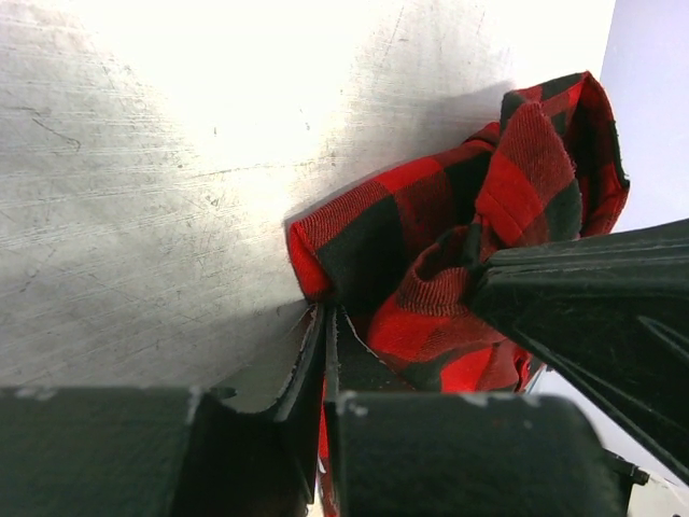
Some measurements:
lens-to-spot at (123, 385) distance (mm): 98
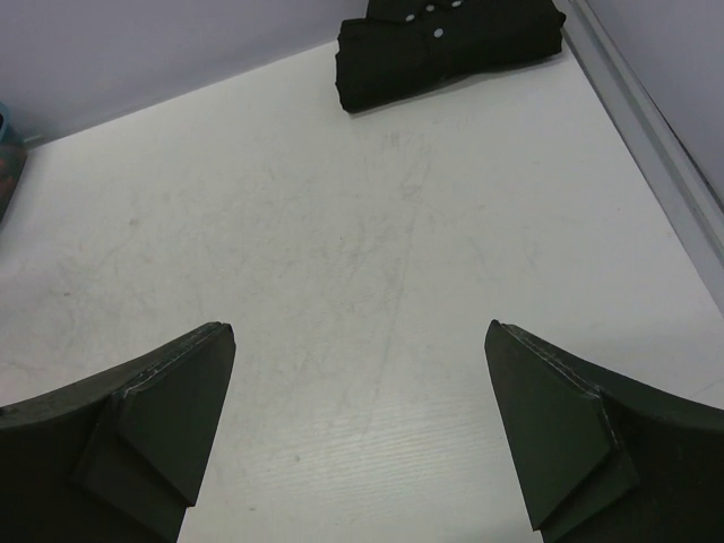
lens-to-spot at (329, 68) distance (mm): 661
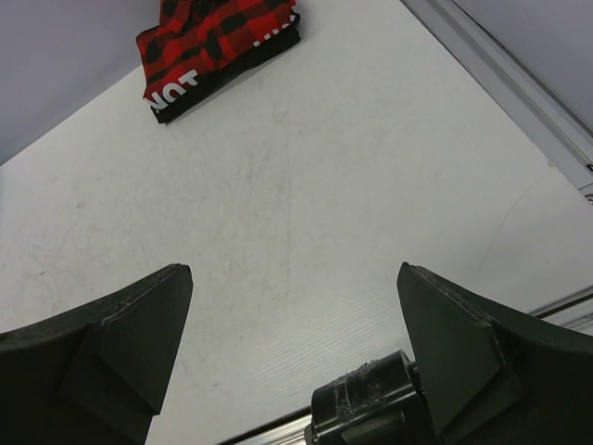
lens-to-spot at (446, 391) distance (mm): 101
